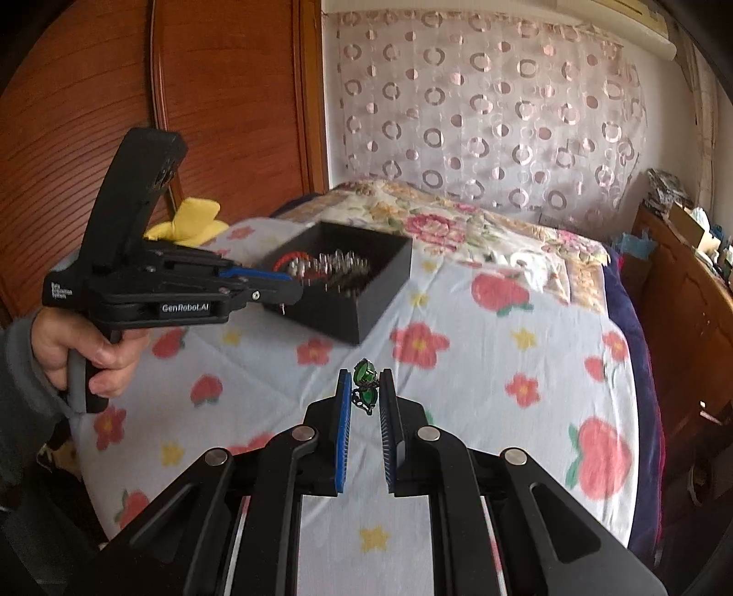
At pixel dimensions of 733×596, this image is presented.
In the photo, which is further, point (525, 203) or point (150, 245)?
point (525, 203)

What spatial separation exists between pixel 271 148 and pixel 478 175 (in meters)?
1.43

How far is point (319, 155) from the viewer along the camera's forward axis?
2045 mm

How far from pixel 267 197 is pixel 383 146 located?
1.24 m

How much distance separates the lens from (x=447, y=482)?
0.06 metres

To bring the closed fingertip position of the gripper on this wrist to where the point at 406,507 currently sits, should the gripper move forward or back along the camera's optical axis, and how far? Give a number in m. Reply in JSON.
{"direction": "forward", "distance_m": 0.024}

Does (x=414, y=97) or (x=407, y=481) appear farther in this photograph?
(x=414, y=97)

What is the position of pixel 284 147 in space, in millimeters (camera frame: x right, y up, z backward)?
(-372, 747, -1115)

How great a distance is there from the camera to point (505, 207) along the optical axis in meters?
1.79

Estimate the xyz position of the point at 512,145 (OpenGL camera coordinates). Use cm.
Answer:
(99.8, 110.9, -148.2)

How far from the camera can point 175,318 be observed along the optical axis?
11.7cm

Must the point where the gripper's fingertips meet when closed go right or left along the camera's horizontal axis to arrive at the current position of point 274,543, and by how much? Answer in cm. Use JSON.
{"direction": "left", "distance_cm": 1.9}

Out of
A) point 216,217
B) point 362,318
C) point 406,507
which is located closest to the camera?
point 406,507

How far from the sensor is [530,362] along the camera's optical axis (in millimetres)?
240

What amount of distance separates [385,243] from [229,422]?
0.25m

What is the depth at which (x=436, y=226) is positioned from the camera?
1096mm

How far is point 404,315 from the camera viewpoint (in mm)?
299

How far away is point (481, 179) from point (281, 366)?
201.2cm

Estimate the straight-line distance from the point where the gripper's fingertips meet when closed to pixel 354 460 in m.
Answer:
0.09

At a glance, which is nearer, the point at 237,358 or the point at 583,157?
the point at 237,358

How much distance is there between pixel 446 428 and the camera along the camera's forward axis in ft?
0.65

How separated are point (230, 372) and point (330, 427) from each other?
196 mm

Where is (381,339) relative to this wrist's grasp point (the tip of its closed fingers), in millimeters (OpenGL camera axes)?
(15, 7, -143)

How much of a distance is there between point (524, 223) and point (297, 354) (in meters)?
1.28

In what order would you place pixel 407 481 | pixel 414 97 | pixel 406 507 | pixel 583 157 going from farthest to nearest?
pixel 414 97
pixel 583 157
pixel 406 507
pixel 407 481

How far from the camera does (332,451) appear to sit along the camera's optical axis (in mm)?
76

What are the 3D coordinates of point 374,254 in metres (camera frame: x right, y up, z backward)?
(0.011, 0.066, -0.335)
